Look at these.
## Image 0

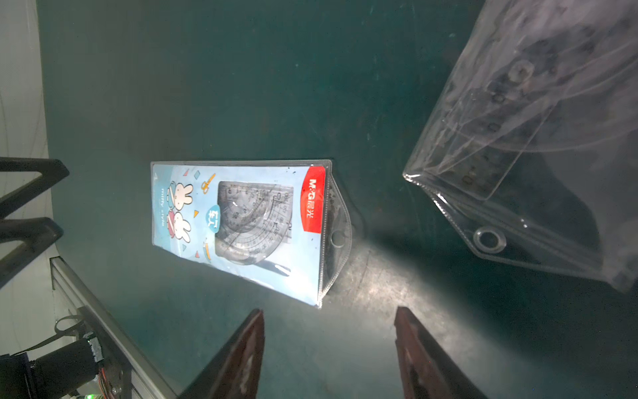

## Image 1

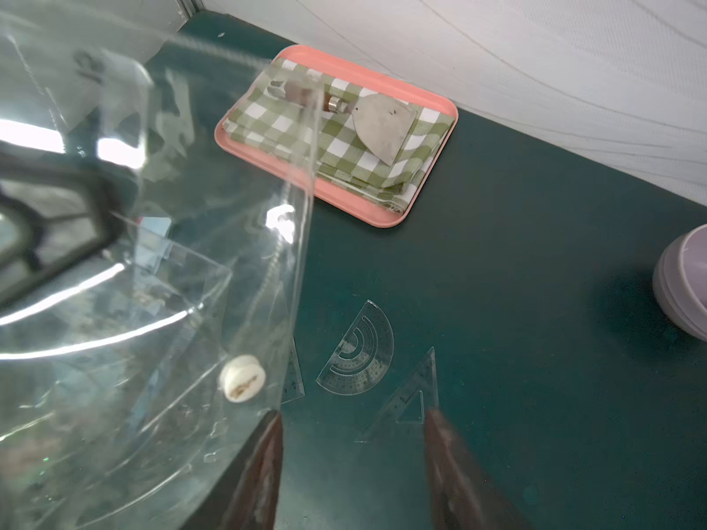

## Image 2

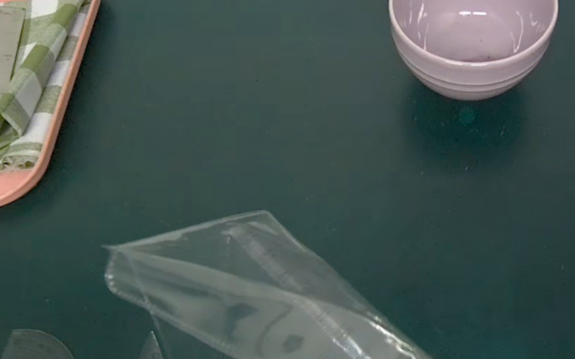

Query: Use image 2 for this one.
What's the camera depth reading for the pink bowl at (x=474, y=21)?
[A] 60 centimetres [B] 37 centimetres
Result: [B] 37 centimetres
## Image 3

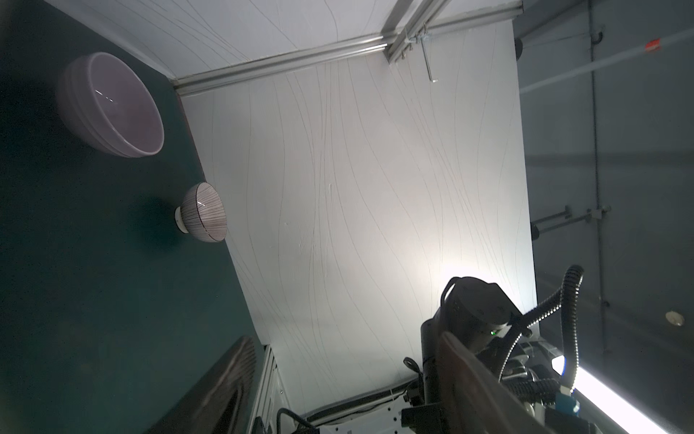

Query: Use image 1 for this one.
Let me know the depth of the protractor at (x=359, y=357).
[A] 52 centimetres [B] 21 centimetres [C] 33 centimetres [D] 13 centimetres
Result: [C] 33 centimetres
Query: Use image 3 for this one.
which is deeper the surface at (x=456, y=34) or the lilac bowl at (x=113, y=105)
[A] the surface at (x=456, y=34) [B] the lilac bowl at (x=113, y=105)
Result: [A] the surface at (x=456, y=34)
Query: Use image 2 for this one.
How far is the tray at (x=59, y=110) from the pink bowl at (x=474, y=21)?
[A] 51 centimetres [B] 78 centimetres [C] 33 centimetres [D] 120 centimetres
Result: [C] 33 centimetres
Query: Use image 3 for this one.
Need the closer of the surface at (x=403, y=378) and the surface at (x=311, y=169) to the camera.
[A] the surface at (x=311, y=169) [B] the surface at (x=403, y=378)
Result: [A] the surface at (x=311, y=169)
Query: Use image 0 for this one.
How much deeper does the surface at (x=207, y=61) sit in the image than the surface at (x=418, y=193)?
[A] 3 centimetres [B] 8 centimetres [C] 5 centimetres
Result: [B] 8 centimetres
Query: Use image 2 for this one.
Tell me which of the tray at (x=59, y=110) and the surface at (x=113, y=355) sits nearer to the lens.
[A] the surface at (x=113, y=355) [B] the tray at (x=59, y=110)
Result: [A] the surface at (x=113, y=355)
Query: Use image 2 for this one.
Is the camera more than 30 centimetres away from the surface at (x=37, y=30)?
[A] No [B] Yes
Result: [B] Yes
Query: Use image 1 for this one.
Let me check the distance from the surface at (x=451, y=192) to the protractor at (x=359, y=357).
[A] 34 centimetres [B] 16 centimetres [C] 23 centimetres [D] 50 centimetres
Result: [C] 23 centimetres
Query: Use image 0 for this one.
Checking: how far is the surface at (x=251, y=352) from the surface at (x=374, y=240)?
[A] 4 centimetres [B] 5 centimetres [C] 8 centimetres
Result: [C] 8 centimetres
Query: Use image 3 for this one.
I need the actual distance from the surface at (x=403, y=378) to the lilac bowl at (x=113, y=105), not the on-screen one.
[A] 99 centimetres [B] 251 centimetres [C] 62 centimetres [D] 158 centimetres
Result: [A] 99 centimetres
